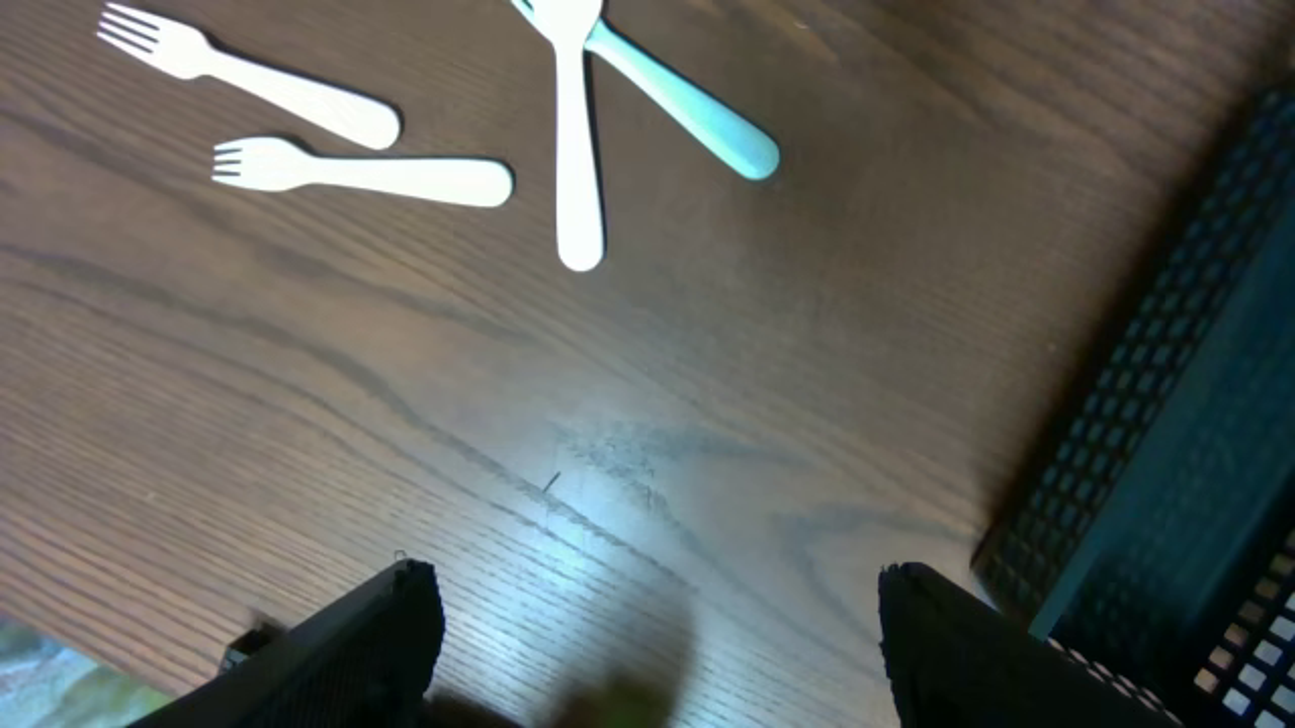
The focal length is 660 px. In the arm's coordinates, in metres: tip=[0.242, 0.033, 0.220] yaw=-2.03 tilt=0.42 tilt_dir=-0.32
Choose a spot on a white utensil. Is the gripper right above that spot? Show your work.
White utensil: pixel (264, 162)
Going straight down, the gripper lands at: (680, 416)
Gap right in the image ~ -0.216 m
Gap up in the image ~ 0.128 m
Image right, in the arm's axes = (cos(yaw), sin(yaw)) = (cos(-2.03), sin(-2.03)) = (-0.443, -0.896)
Image up, in the arm's axes = (-sin(yaw), cos(yaw)) = (0.896, -0.443)
Move = gap right * image right + gap up * image up = -0.216 * (-0.443, -0.896) + 0.128 * (0.896, -0.443) = (0.210, 0.137) m
Goal = tip + move = (0.242, 0.033) + (0.210, 0.137) = (0.452, 0.170) m
Length of the move = sqrt(0.210**2 + 0.137**2) = 0.251 m
Lined up (within 0.02 m)? 0.251 >= 0.02, so no
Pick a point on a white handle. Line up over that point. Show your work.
White handle: pixel (357, 118)
Going straight down, the gripper lands at: (680, 416)
Gap right in the image ~ -0.164 m
Gap up in the image ~ 0.149 m
Image right, in the arm's axes = (cos(yaw), sin(yaw)) = (cos(-2.03), sin(-2.03)) = (-0.443, -0.896)
Image up, in the arm's axes = (-sin(yaw), cos(yaw)) = (0.896, -0.443)
Move = gap right * image right + gap up * image up = -0.164 * (-0.443, -0.896) + 0.149 * (0.896, -0.443) = (0.206, 0.081) m
Goal = tip + move = (0.242, 0.033) + (0.206, 0.081) = (0.448, 0.114) m
Length of the move = sqrt(0.206**2 + 0.081**2) = 0.221 m
Lined up before moving (within 0.02 m)? 0.221 >= 0.02, so no
